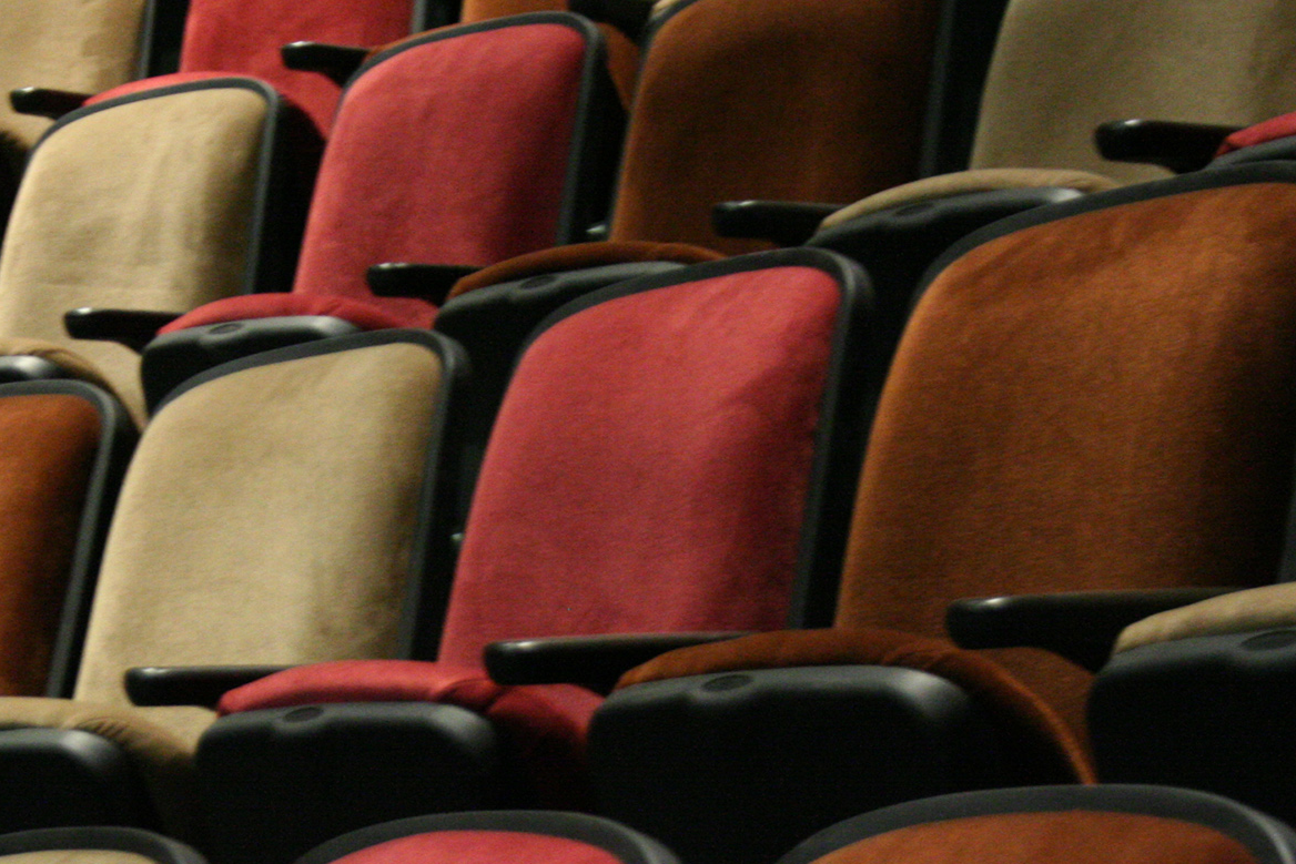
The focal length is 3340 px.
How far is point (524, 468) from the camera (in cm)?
342.3
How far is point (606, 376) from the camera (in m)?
3.375
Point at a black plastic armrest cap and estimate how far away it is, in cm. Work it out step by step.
Pixel: (1064, 618)
Opposite edges: (947, 630), (1237, 588)
Size in pixels = √((1237 − 947)² + (630 − 588)²) = 293 px
Actual size ≈ 22.0 cm
Depth = focal length × actual size / size in pixels = 3340 × 22.0 / 293 = 250.8 cm
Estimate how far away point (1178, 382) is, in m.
2.793
